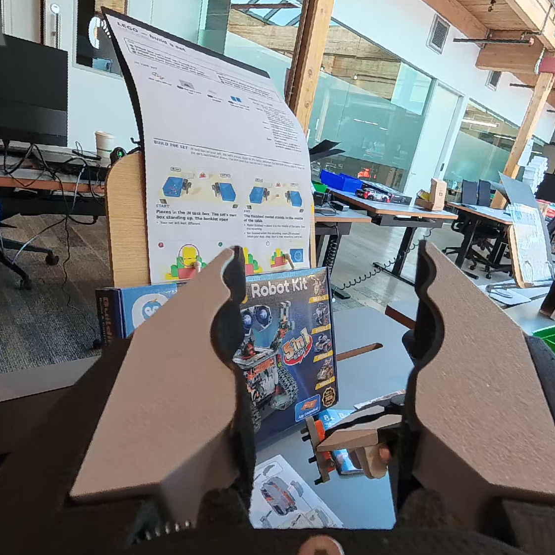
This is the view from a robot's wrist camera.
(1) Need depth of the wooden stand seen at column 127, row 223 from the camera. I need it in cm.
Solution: 50.9 centimeters
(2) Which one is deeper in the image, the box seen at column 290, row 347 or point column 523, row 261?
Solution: point column 523, row 261
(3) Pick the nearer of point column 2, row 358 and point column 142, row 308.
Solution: point column 142, row 308
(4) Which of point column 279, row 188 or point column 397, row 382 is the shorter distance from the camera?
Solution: point column 279, row 188
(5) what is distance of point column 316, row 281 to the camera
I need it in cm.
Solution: 60.9 centimeters
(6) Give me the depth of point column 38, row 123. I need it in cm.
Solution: 151.3 centimeters
